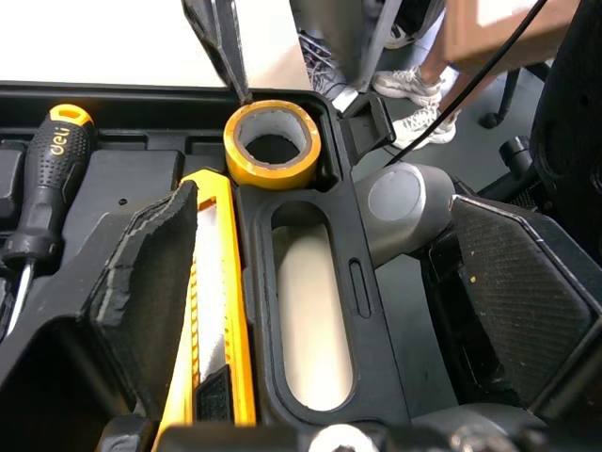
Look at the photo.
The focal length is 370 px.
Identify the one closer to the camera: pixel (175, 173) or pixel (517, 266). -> Pixel (517, 266).
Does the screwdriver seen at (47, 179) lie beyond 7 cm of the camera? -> Yep.
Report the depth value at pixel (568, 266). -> 6.3 cm.
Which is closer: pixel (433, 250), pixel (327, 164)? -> Pixel (327, 164).
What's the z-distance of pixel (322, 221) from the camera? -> 17.9 cm.
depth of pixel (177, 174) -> 18.0 cm.
